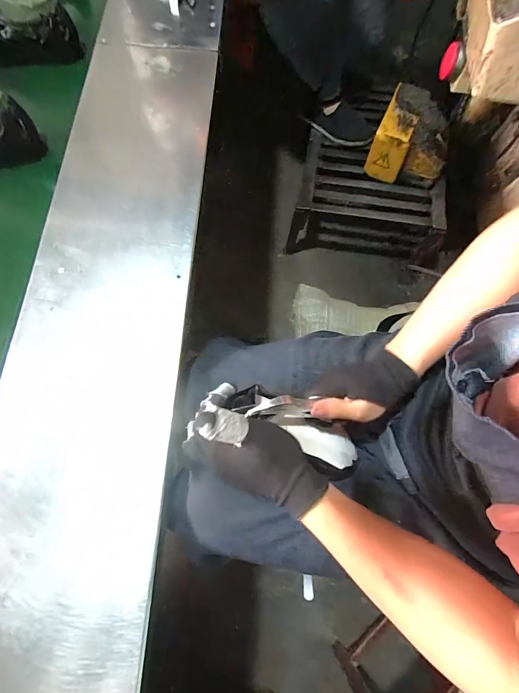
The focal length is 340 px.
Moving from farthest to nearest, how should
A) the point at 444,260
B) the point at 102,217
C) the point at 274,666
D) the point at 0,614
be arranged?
the point at 444,260
the point at 274,666
the point at 102,217
the point at 0,614

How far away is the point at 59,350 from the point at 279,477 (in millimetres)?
340

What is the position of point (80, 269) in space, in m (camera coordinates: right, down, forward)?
(-0.256, -0.110, 0.471)

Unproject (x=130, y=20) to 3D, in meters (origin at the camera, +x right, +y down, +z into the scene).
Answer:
(-0.241, -0.605, 0.615)

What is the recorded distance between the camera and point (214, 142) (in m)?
1.20

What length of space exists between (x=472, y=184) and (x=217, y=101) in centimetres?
84.7

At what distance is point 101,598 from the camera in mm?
357

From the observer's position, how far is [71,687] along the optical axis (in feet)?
1.09

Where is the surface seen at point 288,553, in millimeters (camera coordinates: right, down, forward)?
(33, 245, 407)

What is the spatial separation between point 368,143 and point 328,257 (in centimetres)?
39.0

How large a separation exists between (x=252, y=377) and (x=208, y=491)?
153mm

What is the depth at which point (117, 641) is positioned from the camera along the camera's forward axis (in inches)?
13.64

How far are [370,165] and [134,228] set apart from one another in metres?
0.88

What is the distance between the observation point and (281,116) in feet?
3.72

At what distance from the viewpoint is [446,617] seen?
10.86 inches

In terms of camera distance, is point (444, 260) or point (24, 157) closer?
point (24, 157)

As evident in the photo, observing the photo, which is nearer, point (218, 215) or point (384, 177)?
point (384, 177)

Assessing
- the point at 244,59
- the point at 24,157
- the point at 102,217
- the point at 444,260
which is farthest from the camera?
the point at 444,260

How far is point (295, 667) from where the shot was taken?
0.91m

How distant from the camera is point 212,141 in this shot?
119.5 centimetres

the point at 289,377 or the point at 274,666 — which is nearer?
the point at 289,377

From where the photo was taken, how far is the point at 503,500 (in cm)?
31.2

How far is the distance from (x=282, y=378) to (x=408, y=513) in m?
0.23
